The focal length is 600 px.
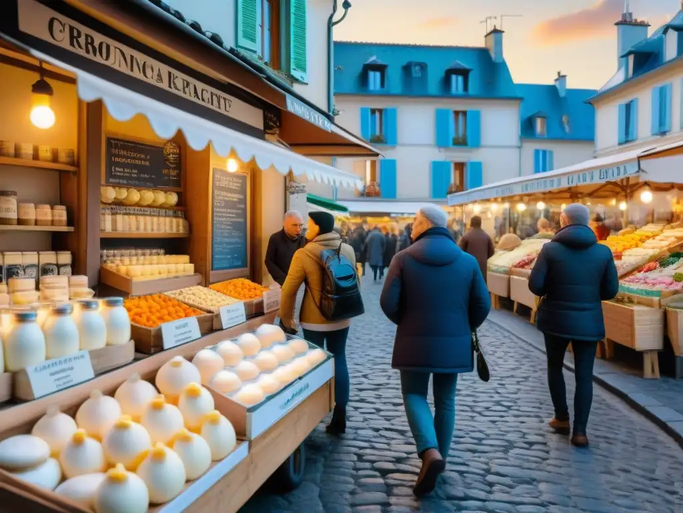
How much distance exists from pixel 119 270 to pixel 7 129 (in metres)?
1.42

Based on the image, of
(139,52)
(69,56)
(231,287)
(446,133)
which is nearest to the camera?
(69,56)

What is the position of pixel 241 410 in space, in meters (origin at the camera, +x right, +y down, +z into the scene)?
(-0.55, 0.85, 3.30)

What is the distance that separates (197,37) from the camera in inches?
170

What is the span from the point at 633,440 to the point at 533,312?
577cm

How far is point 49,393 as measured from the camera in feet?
9.37

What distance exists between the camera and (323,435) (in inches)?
207

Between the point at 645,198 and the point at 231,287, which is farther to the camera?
the point at 645,198

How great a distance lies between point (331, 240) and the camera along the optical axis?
16.7ft

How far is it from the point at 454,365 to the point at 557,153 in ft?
113

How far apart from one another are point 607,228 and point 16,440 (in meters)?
12.1

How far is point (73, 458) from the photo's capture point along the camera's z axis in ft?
8.50

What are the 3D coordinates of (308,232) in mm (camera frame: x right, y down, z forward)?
(-283, -209, 5145)

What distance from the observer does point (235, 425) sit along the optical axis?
10.9ft

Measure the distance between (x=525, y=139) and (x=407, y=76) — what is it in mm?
7752

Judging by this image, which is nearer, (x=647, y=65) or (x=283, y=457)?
(x=283, y=457)

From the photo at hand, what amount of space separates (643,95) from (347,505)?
84.1 ft

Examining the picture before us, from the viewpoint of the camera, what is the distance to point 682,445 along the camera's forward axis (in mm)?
4934

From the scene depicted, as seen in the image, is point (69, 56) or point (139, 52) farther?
point (139, 52)

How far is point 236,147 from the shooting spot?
163 inches

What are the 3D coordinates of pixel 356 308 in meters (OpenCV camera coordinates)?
(0.13, 0.44, 5.09)

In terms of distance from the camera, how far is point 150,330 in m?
3.77

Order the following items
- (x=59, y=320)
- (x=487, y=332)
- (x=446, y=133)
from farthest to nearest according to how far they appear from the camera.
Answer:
1. (x=446, y=133)
2. (x=487, y=332)
3. (x=59, y=320)
